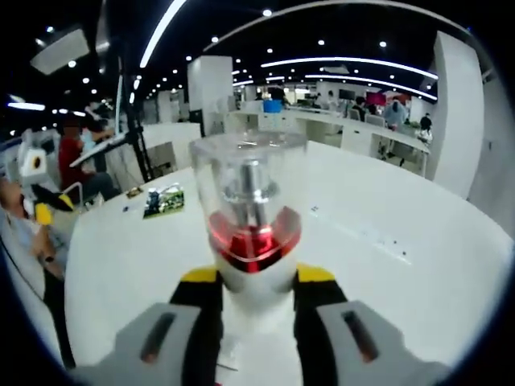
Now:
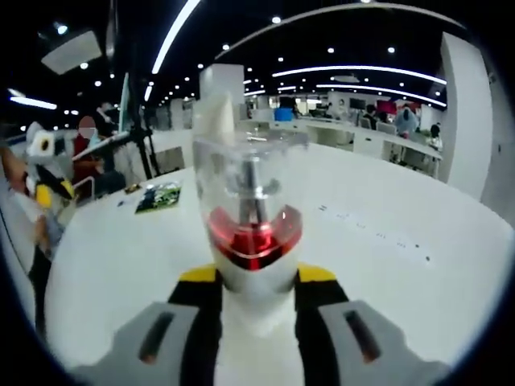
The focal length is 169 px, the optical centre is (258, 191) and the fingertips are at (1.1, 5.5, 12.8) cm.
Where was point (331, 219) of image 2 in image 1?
[323, 219]
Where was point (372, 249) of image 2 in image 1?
[360, 247]
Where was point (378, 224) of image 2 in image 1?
[367, 224]
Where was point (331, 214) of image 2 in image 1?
[322, 214]
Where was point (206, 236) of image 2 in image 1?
[207, 239]
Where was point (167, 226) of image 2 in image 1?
[171, 230]
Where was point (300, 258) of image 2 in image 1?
[299, 259]
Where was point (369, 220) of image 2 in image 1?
[359, 220]
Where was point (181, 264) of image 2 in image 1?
[183, 267]
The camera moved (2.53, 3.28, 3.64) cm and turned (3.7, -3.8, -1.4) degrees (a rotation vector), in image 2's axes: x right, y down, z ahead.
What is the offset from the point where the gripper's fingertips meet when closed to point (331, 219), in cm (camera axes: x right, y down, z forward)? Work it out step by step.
Same point in image 1: (323, 219)
Lens distortion: small
With the camera's turn undone = (323, 219) rotated by (-3.7, 3.8, 1.4) degrees = (336, 233)
Shift in y = 233 - 219 = 14 px
Pixels from centre = 233 - 191 = 42 px
Depth = (focal length × move down - pixels from centre × move ahead) / shift = (169 × 3.28 - 42 × 3.64) / 14 = (554.32 - 152.88) / 14 = 401.44 / 14 = 28.7 cm
Right of the camera ≈ 13.4 cm
Down from the camera ≈ 5.0 cm
Offset = (right, down, depth) - fingertips = (13.4, 5.0, 28.7) - (1.1, 5.5, 12.8) = (12.3, -0.5, 15.9) cm
Between the fingers? no
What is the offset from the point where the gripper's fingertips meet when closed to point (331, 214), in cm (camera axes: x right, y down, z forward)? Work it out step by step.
Same point in image 1: (322, 214)
Lens distortion: small
With the camera's turn undone = (322, 214) rotated by (-3.7, 3.8, 1.4) degrees = (335, 228)
Shift in y = 228 - 214 = 14 px
Pixels from centre = 228 - 191 = 37 px
Depth = (focal length × move down - pixels from centre × move ahead) / shift = (169 × 3.28 - 37 × 3.64) / 14 = (554.32 - 134.68) / 14 = 419.64 / 14 = 30.0 cm
Right of the camera ≈ 13.8 cm
Down from the camera ≈ 4.3 cm
Offset = (right, down, depth) - fingertips = (13.8, 4.3, 30.0) - (1.1, 5.5, 12.8) = (12.7, -1.2, 17.2) cm
Between the fingers? no
